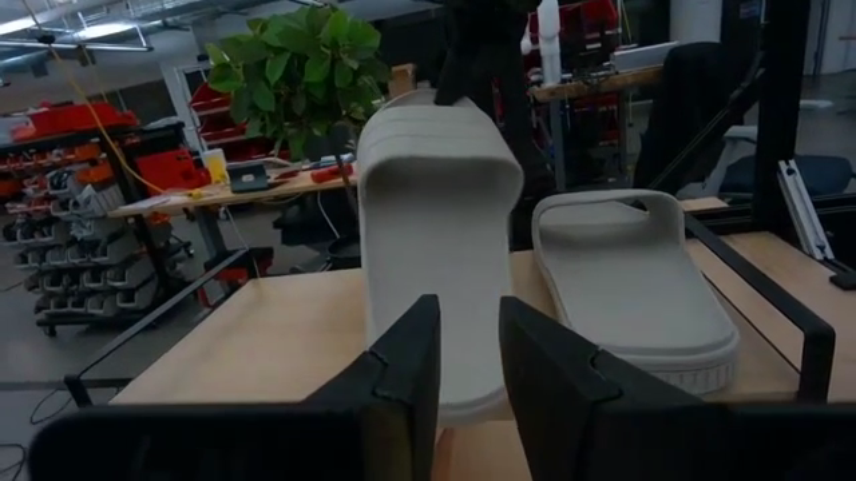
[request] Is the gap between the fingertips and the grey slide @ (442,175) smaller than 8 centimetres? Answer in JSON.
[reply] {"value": false}
